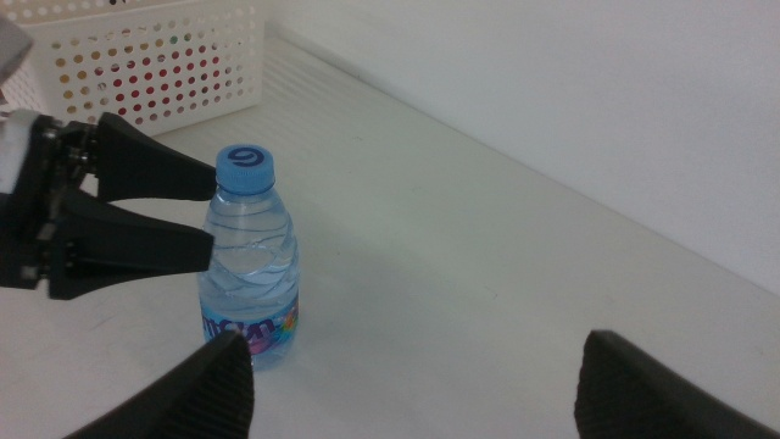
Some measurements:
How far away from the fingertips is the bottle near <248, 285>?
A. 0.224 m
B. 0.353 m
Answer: A. 0.224 m
